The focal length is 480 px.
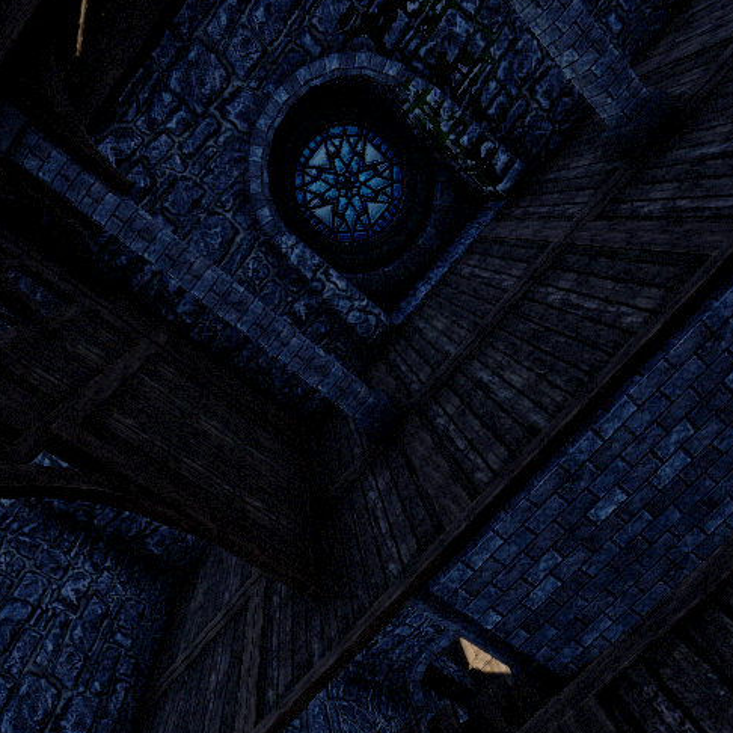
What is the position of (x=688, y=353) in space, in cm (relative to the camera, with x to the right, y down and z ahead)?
(245, -9, 373)

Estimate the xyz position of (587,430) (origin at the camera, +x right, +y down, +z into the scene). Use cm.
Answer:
(174, 51, 382)

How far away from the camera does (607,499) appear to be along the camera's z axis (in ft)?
13.2

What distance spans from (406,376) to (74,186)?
15.1ft

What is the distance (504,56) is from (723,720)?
28.2 feet

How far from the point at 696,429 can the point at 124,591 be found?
354 inches

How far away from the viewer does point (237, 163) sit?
763 cm

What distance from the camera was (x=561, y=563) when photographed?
4144 mm

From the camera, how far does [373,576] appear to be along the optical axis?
4576mm

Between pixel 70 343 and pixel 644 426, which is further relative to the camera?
pixel 70 343

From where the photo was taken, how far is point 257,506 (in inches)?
209

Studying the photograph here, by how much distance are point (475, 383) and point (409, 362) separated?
6.48ft

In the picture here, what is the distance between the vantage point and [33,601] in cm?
717

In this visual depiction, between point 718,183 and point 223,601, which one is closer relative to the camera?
point 718,183

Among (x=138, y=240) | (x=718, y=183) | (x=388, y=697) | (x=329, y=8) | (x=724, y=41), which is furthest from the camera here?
(x=388, y=697)

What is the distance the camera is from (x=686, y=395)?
3838mm

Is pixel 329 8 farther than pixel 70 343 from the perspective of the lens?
Yes

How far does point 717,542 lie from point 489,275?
414 cm

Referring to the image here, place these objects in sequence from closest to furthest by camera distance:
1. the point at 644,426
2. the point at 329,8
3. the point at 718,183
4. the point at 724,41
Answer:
the point at 644,426 → the point at 718,183 → the point at 724,41 → the point at 329,8

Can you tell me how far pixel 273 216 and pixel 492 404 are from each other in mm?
4936

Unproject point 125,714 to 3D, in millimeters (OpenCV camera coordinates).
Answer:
(-3475, 5027, 6804)

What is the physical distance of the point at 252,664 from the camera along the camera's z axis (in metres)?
5.22

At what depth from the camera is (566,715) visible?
2.46m
